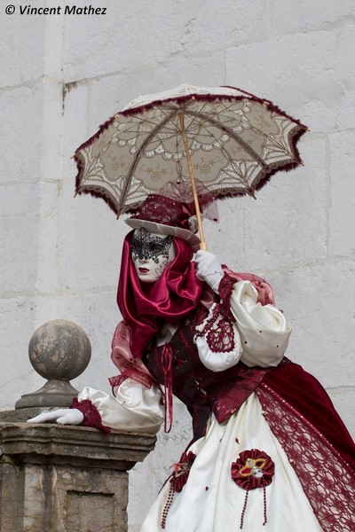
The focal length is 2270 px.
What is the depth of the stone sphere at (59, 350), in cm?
913.6
